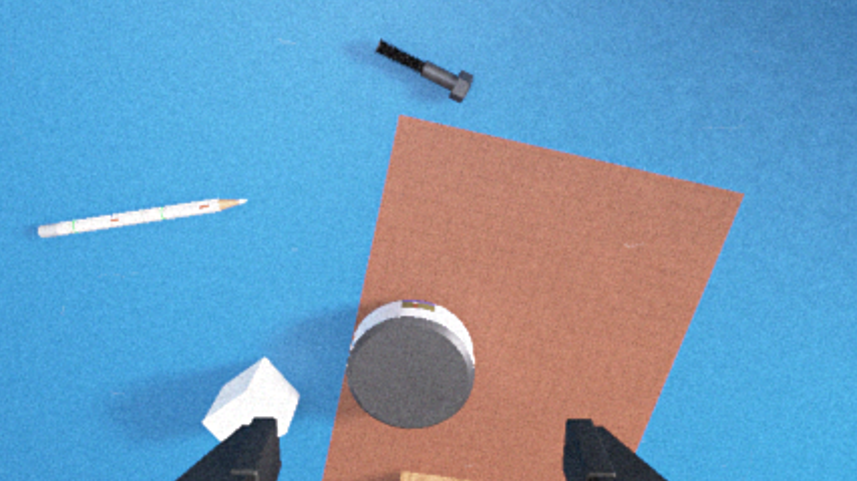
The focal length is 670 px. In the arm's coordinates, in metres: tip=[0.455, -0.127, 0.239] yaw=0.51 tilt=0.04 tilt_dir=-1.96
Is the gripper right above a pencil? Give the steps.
Pencil: at (137, 216)
Going straight down, the gripper lands at: (435, 174)
Gap right in the image ~ -0.195 m
Gap up in the image ~ -0.026 m
Image right, in the arm's axes = (cos(yaw), sin(yaw)) = (cos(0.51), sin(0.51)) = (0.873, 0.488)
Image up, in the arm's axes = (-sin(yaw), cos(yaw)) = (-0.488, 0.873)
Move = gap right * image right + gap up * image up = -0.195 * (0.873, 0.488) + (-0.026) * (-0.488, 0.873) = (-0.158, -0.118) m
Target = tip + move = (0.455, -0.127) + (-0.158, -0.118) = (0.297, -0.245) m
Distance to move = sqrt((-0.158)**2 + (-0.118)**2) = 0.197 m
Lined up (within 0.02 m)? 0.197 >= 0.02, so no
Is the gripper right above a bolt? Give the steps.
Bolt: at (429, 71)
Going straight down, the gripper lands at: (435, 174)
Gap right in the image ~ -0.004 m
Gap up in the image ~ 0.063 m
Image right, in the arm's axes = (cos(yaw), sin(yaw)) = (cos(0.51), sin(0.51)) = (0.873, 0.488)
Image up, in the arm's axes = (-sin(yaw), cos(yaw)) = (-0.488, 0.873)
Move = gap right * image right + gap up * image up = -0.004 * (0.873, 0.488) + 0.063 * (-0.488, 0.873) = (-0.034, 0.053) m
Target = tip + move = (0.455, -0.127) + (-0.034, 0.053) = (0.421, -0.074) m
Distance to move = sqrt((-0.034)**2 + 0.053**2) = 0.063 m
Lined up (within 0.02 m)? 0.063 >= 0.02, so no
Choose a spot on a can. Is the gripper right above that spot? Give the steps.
Can: at (411, 365)
Going straight down, the gripper lands at: (435, 174)
Gap right in the image ~ -0.015 m
Gap up in the image ~ -0.117 m
Image right, in the arm's axes = (cos(yaw), sin(yaw)) = (cos(0.51), sin(0.51)) = (0.873, 0.488)
Image up, in the arm's axes = (-sin(yaw), cos(yaw)) = (-0.488, 0.873)
Move = gap right * image right + gap up * image up = -0.015 * (0.873, 0.488) + (-0.117) * (-0.488, 0.873) = (0.044, -0.109) m
Target = tip + move = (0.455, -0.127) + (0.044, -0.109) = (0.499, -0.236) m
Distance to move = sqrt(0.044**2 + (-0.109)**2) = 0.118 m
Lined up (within 0.02 m)? 0.118 >= 0.02, so no
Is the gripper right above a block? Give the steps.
Block: at (252, 399)
Going straight down, the gripper lands at: (435, 174)
Gap right in the image ~ -0.119 m
Gap up in the image ~ -0.140 m
Image right, in the arm's axes = (cos(yaw), sin(yaw)) = (cos(0.51), sin(0.51)) = (0.873, 0.488)
Image up, in the arm's axes = (-sin(yaw), cos(yaw)) = (-0.488, 0.873)
Move = gap right * image right + gap up * image up = -0.119 * (0.873, 0.488) + (-0.140) * (-0.488, 0.873) = (-0.036, -0.180) m
Target = tip + move = (0.455, -0.127) + (-0.036, -0.180) = (0.419, -0.307) m
Distance to move = sqrt((-0.036)**2 + (-0.180)**2) = 0.184 m
Lined up (within 0.02 m)? 0.184 >= 0.02, so no
